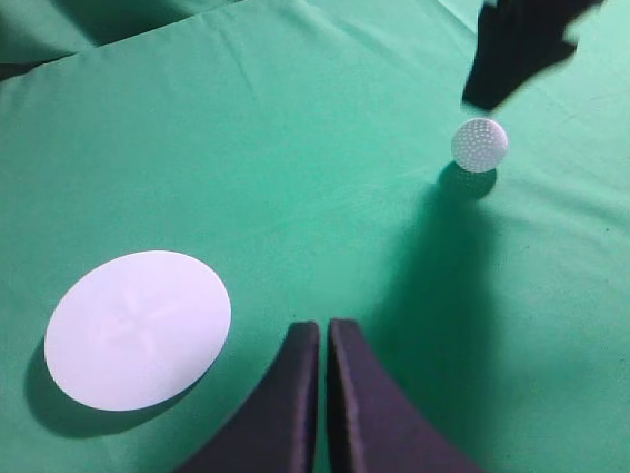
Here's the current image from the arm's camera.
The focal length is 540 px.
**Are the camera and the surface at (457, 153) separated by more than 7.2 inches?
A) Yes
B) No**
A

**need distance the surface at (0, 176) to the surface at (457, 153)
A) 15.8 inches
B) 26.4 inches
C) 9.5 inches
D) 44.1 inches**
A

**Say which is more distant from the camera: the surface at (546, 358) or the surface at (258, 440).
A) the surface at (258, 440)
B) the surface at (546, 358)**
B

**Can you tell how far the surface at (85, 157) is from the camera?
A) 19.7 inches
B) 27.6 inches
C) 14.0 inches**
A

**What distance is the surface at (366, 405) from the camera at?
A) 3.3 inches
B) 1.9 inches**
A

**Estimate the camera's range to the surface at (0, 176).
A) 5.0 inches
B) 9.9 inches
C) 19.7 inches**
C

